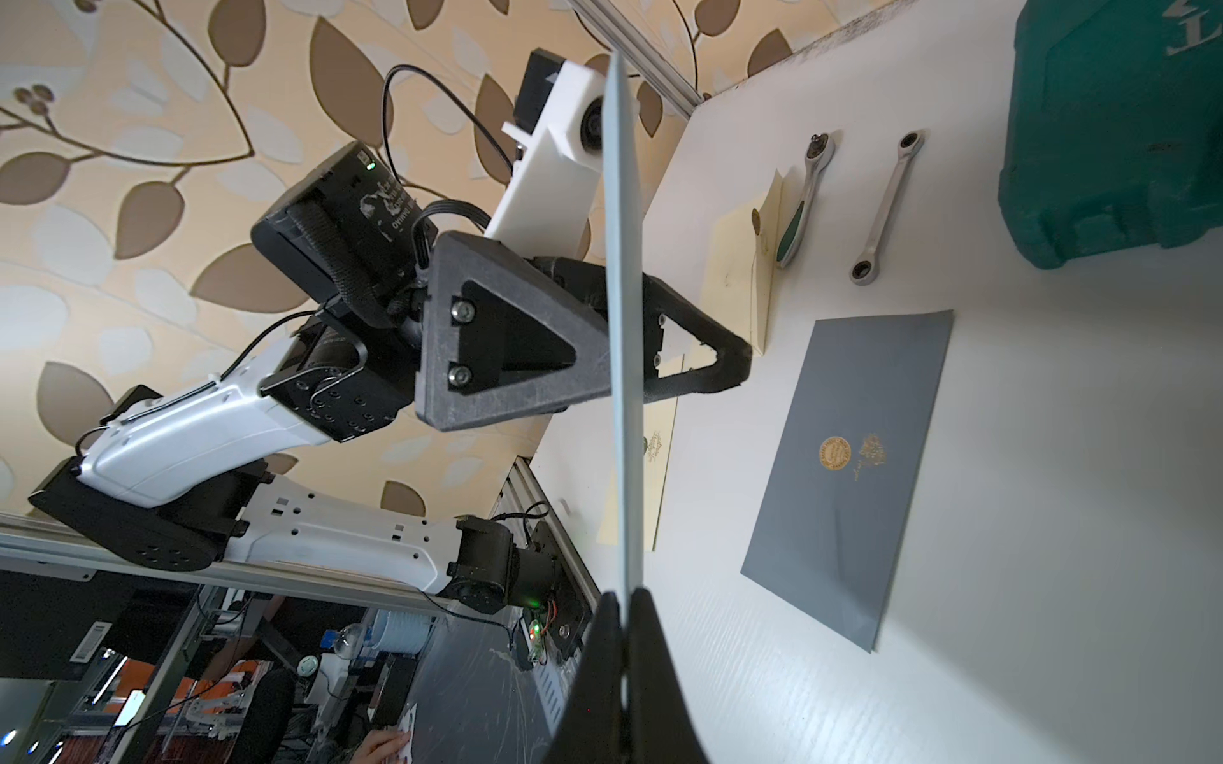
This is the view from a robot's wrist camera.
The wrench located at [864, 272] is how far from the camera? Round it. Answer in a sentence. Looking through the camera, the wrench located at [864, 272] is about 37 cm away.
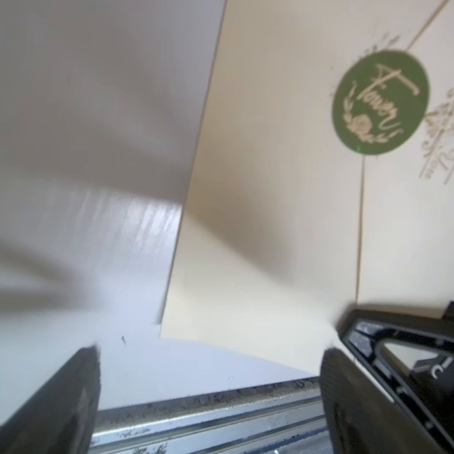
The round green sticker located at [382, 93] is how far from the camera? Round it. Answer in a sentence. Looking through the camera, the round green sticker located at [382, 93] is about 10 cm away.
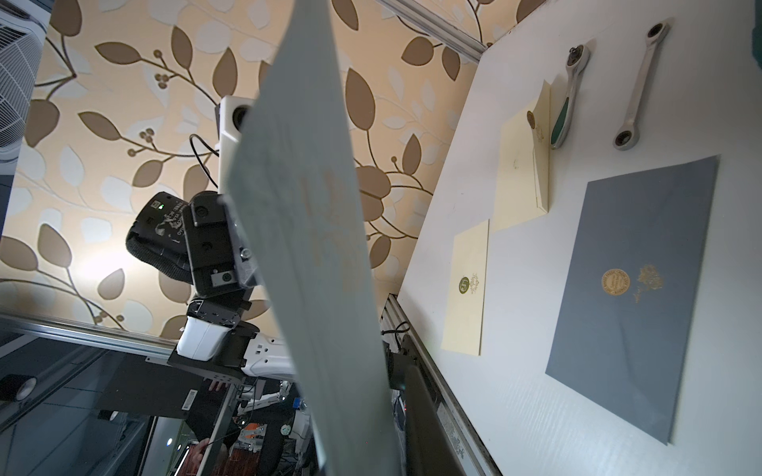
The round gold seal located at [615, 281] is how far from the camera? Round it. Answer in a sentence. Looking through the camera, the round gold seal located at [615, 281] is about 27 cm away.
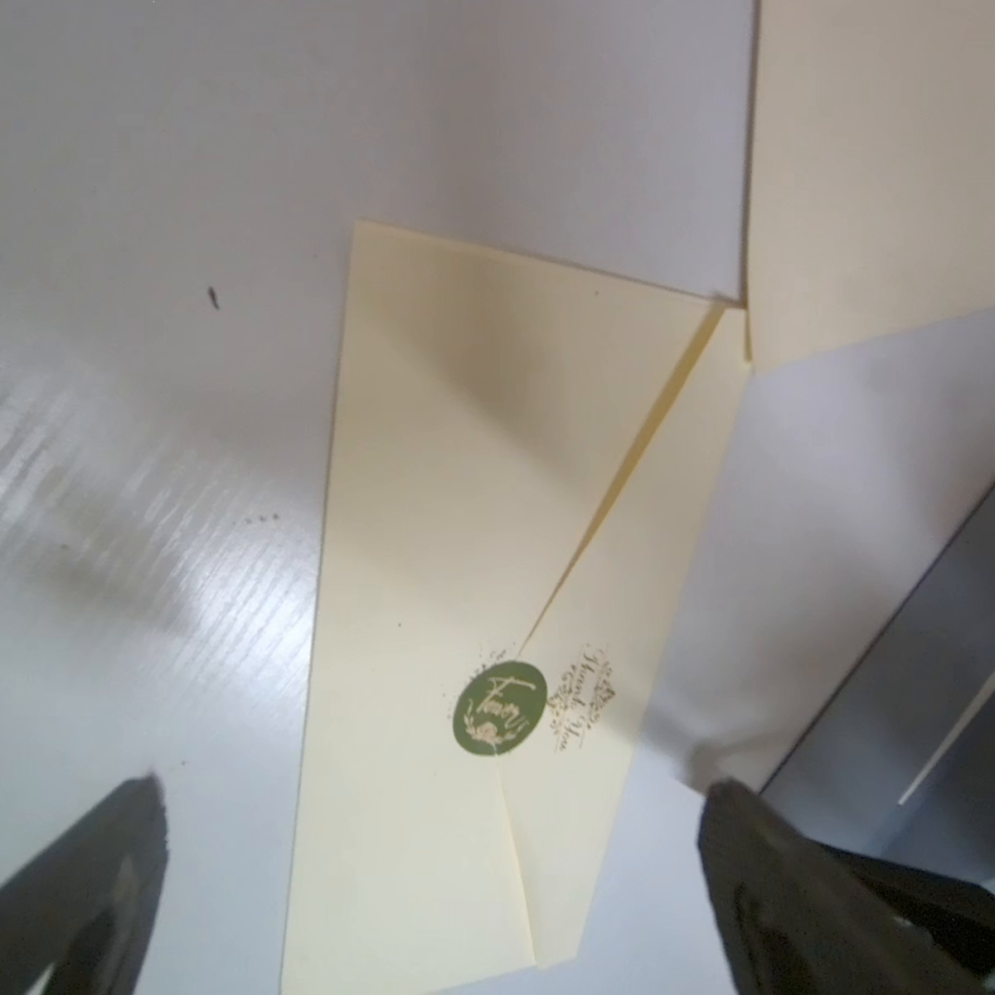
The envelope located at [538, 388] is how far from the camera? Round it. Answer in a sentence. Looking through the camera, the envelope located at [538, 388] is about 14 cm away.
